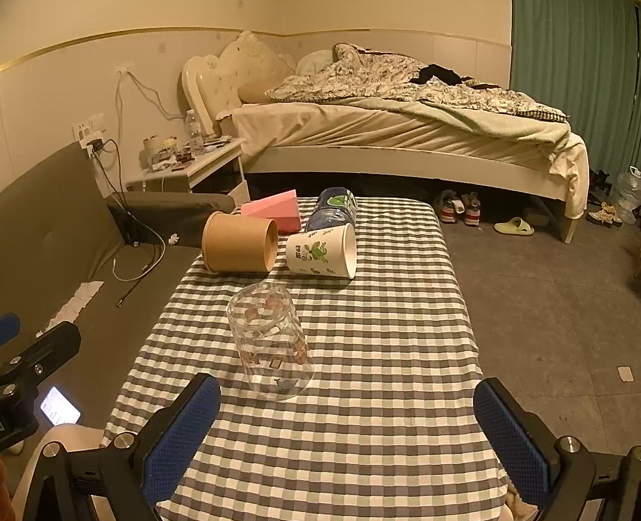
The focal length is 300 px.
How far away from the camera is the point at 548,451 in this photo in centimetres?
5.1

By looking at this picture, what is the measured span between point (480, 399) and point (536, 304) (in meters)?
1.212

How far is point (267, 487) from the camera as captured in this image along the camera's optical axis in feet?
0.646

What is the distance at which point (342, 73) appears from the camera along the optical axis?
5.126 feet

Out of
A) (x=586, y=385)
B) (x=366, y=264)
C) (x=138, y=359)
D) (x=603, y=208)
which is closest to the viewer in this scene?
(x=138, y=359)

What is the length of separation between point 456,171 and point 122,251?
4.812 ft

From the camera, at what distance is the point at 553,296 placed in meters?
1.011

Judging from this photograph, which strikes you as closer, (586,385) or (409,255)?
(409,255)

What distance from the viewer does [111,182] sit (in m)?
1.050

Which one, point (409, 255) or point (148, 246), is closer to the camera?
point (409, 255)

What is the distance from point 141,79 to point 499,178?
178.2 cm

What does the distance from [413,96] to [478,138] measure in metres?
0.370

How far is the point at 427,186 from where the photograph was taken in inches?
62.90

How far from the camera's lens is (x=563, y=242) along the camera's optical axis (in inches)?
51.85

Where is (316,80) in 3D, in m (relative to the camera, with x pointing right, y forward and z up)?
(-0.044, 1.514, 1.029)

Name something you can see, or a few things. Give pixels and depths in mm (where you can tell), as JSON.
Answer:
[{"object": "brown paper cup", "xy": [238, 248], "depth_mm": 389}, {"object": "checked tablecloth", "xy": [349, 427], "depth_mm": 239}, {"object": "clear glass cup", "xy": [270, 346]}, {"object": "pink box", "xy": [275, 210], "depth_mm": 484}, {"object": "dark blue cup", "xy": [334, 207], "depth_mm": 433}]

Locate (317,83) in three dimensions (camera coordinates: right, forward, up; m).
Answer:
(-0.039, 1.474, 0.977)

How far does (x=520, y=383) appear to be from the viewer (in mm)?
733
